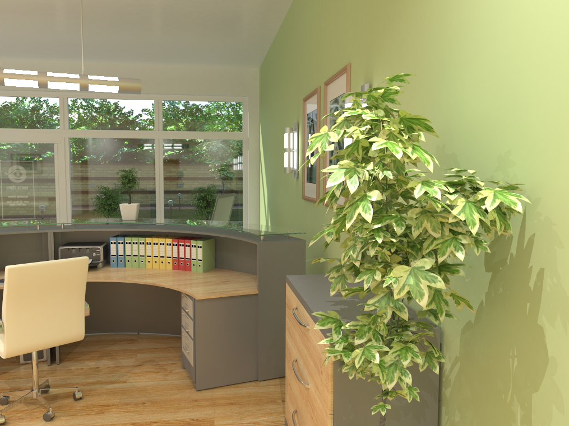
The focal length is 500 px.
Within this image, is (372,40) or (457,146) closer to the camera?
(457,146)

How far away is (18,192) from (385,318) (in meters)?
8.90

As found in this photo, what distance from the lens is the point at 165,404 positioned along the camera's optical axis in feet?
11.3

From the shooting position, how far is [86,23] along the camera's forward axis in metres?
6.39

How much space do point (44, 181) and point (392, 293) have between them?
8697 mm

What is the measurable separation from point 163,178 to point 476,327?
8.06 meters

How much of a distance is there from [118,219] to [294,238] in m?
1.89

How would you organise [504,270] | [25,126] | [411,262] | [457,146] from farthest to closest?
[25,126] → [457,146] → [504,270] → [411,262]

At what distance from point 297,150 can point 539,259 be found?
3952 mm

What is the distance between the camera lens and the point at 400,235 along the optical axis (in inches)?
62.4

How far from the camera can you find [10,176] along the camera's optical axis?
8.81 metres

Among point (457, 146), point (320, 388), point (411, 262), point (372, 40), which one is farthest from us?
point (372, 40)

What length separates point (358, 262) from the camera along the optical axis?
156cm

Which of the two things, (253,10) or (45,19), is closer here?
(253,10)

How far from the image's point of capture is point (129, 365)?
4.12m

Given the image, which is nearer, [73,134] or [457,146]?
[457,146]

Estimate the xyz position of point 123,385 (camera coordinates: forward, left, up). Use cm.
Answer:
(373, 121, -130)

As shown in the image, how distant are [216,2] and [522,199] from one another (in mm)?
5018

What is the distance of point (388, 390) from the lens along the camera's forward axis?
1694 millimetres

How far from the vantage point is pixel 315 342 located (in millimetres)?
2199

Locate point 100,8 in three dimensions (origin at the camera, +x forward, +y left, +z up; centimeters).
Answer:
(581, 215, 239)

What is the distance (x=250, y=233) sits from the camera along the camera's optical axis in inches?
151

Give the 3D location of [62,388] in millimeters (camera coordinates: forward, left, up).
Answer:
(3456, 1542, -1223)
